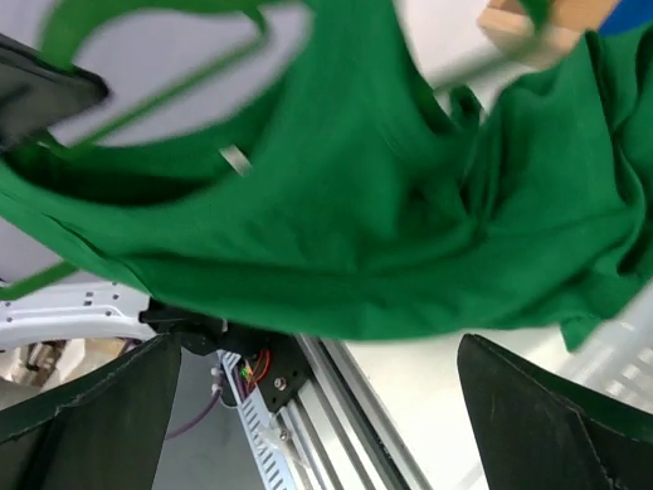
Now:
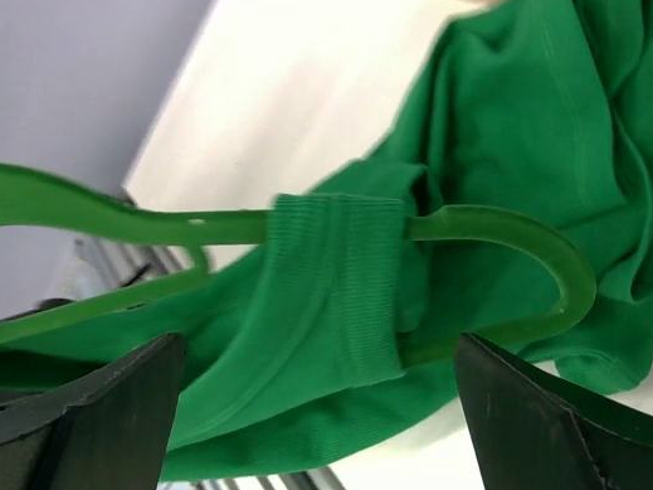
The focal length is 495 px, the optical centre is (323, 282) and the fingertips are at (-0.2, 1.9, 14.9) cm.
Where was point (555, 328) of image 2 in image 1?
[557, 290]
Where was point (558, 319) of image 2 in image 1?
[560, 285]
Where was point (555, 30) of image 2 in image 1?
[580, 87]
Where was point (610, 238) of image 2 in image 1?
[607, 231]
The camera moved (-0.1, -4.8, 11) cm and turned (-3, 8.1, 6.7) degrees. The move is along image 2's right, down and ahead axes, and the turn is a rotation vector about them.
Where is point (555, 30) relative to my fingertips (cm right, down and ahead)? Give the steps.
Match in image 1: (580, 87)
Lens distortion: small
Corrected for the turn = (580, 87) rotated by (3, -8.1, -6.7) degrees = (477, 45)
Parallax in x = 477 − 555 = -78 px
Pixels from centre = 477 − 323 = 154 px
Depth = (focal length × move right − pixels from centre × move ahead) / parallax = (495 × (-0.1) − 154 × 11) / (-78) = (-49.5 − 1694) / (-78) = -1743.5 / (-78) = 22.4 cm
Right of the camera ≈ 10.6 cm
Down from the camera ≈ -11.6 cm
Offset = (right, down, depth) − fingertips = (10.6, -11.6, 22.4) − (-0.2, 1.9, 14.9) = (10.8, -13.5, 7.5) cm
Between the fingers? no
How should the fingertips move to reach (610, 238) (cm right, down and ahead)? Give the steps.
Match in image 1: (607, 231)
Lens distortion: small
Corrected for the turn = (607, 231) rotated by (3, -8.1, -6.7) degrees = (514, 182)
Parallax in x = 514 − 610 = -96 px
Pixels from centre = 514 − 323 = 191 px
Depth = (focal length × move right − pixels from centre × move ahead) / parallax = (495 × (-0.1) − 191 × 11) / (-96) = (-49.5 − 2101) / (-96) = -2150.5 / (-96) = 22.4 cm
Right of the camera ≈ 13.2 cm
Down from the camera ≈ -2.0 cm
Offset = (right, down, depth) − fingertips = (13.2, -2.0, 22.4) − (-0.2, 1.9, 14.9) = (13.4, -3.9, 7.5) cm
Between the fingers? no
